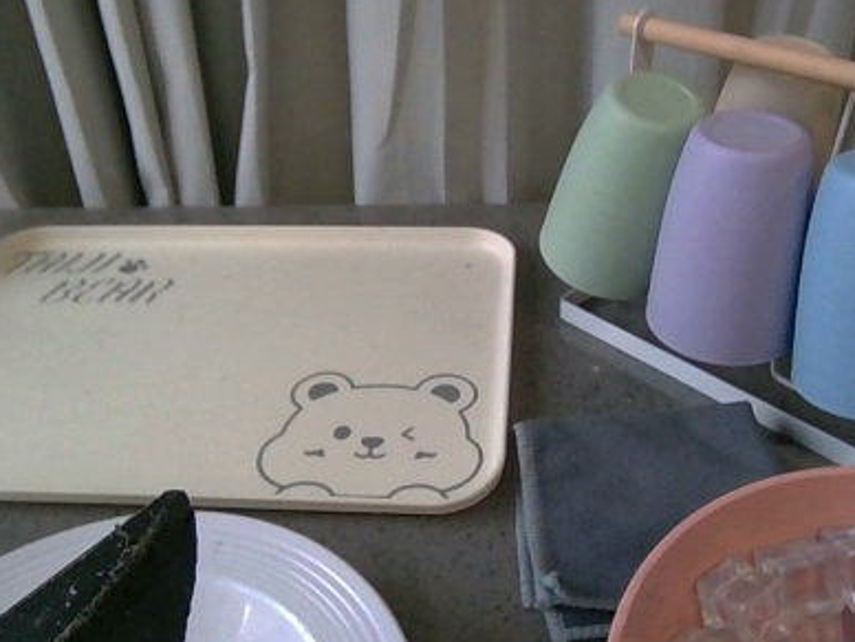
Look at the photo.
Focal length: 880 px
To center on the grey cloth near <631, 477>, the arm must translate right.
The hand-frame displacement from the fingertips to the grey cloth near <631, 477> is 2.3 inches right, 7.9 inches down and 9.7 inches forward.
